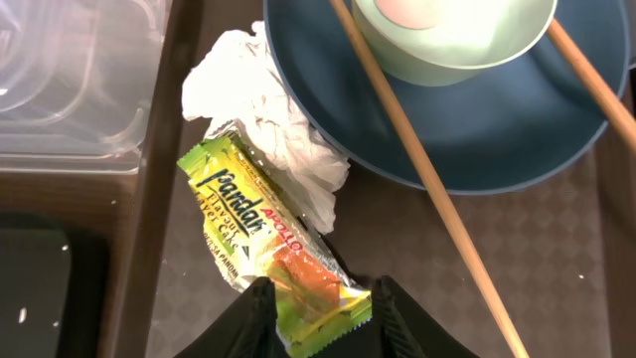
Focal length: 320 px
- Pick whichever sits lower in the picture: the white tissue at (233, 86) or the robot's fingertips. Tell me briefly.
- The robot's fingertips are lower in the picture.
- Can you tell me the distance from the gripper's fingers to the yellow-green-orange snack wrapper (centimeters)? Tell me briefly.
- Around 9.7 centimetres to the yellow-green-orange snack wrapper.
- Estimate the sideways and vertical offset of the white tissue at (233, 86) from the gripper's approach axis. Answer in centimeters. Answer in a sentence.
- You'd move 4.9 centimetres left and 4.0 centimetres up.
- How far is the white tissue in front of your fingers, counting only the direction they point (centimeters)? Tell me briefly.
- Still 11.6 centimetres.
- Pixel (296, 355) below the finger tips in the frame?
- Yes.
